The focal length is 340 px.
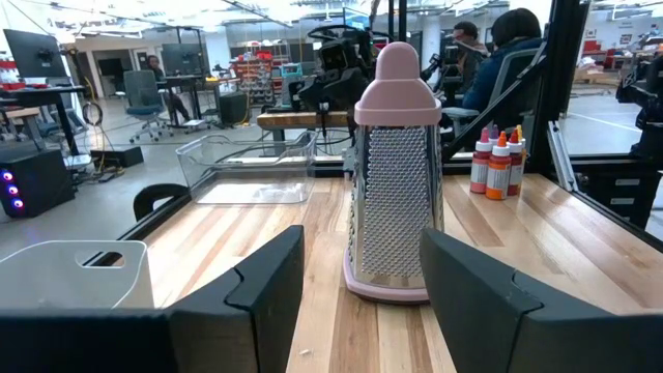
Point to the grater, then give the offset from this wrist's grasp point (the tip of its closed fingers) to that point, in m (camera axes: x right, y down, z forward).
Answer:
(394,167), offset (0.047, -0.040, 0.209)

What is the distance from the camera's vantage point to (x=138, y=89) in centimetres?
396.5

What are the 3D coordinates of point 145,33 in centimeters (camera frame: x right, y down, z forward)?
(-239.1, -197.7, 420.5)

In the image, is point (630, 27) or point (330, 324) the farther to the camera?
point (630, 27)

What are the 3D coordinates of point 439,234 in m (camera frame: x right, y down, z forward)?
(0.031, 0.013, 0.098)

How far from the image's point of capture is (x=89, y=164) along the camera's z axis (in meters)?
3.418

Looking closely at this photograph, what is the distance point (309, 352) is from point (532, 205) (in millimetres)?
470

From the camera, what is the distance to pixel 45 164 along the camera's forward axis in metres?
2.621

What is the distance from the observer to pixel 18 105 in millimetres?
2722

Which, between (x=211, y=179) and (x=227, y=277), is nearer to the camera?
(x=227, y=277)

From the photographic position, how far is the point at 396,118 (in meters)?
0.306

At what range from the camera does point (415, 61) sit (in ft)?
0.989

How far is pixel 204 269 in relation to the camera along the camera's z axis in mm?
441

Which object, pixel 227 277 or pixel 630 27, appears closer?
pixel 227 277

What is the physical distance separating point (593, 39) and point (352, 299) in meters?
4.901

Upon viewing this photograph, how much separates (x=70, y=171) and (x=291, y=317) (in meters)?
3.910

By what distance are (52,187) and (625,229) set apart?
3488 millimetres

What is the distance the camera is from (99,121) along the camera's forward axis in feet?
12.793
